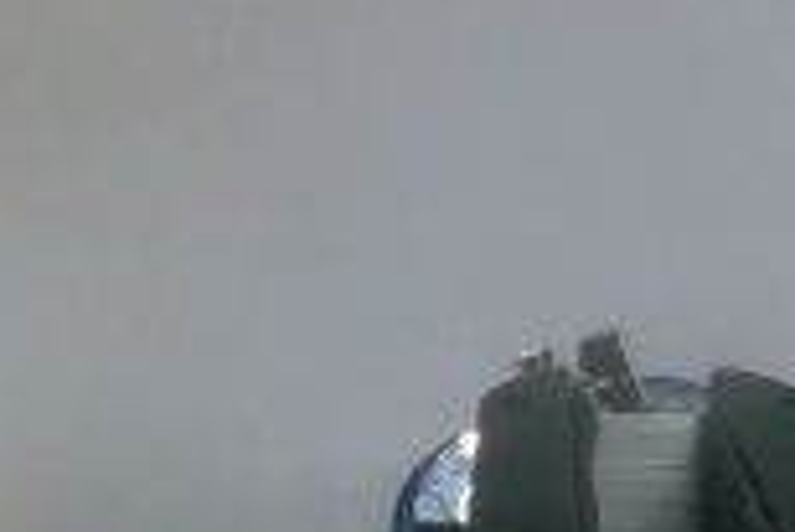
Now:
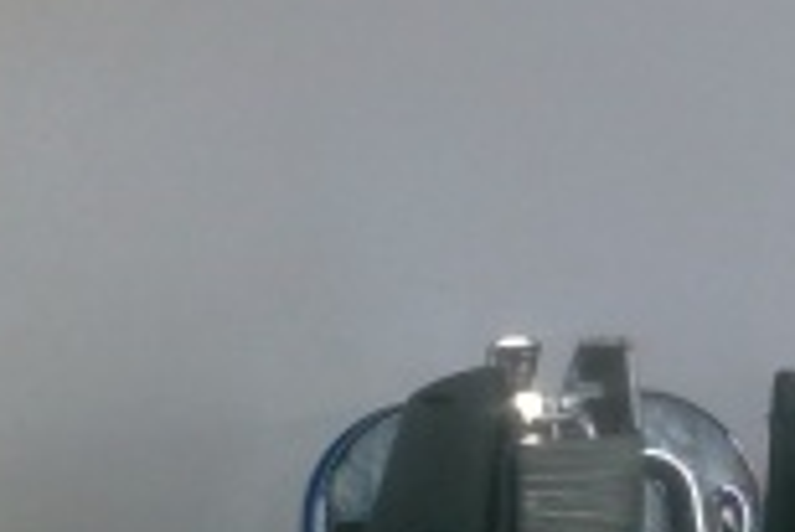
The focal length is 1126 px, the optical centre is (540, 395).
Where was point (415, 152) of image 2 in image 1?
[403, 249]
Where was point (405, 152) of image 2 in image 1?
[395, 251]
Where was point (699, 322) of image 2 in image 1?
[667, 325]
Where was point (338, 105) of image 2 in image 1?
[331, 228]
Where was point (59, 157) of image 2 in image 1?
[116, 323]
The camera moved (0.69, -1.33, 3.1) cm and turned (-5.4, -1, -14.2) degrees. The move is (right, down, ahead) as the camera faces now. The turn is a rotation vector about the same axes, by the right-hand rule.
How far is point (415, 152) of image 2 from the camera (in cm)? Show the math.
Match in image 1: (403, 249)
Lens distortion: small
Without the rotation = (403, 249) rotated by (5.4, 1, 14.2) degrees = (474, 113)
Parallax in x = 474 − 415 = 59 px
Pixels from centre = 474 − 540 = -66 px
Depth = (focal length × move right − pixels from centre × move ahead) ÷ parallax = (1126 × 0.69 − (-66) × 3.1) ÷ 59 = (776.94 − (-204.6)) ÷ 59 = 981.54 ÷ 59 = 16.6 cm
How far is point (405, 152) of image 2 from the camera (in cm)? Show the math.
Match in image 1: (395, 251)
Lens distortion: small
Without the rotation = (395, 251) rotated by (5.4, 1, 14.2) degrees = (466, 113)
Parallax in x = 466 − 405 = 61 px
Pixels from centre = 466 − 540 = -74 px
Depth = (focal length × move right − pixels from centre × move ahead) ÷ parallax = (1126 × 0.69 − (-74) × 3.1) ÷ 61 = (776.94 − (-229.4)) ÷ 61 = 1006.34 ÷ 61 = 16.5 cm
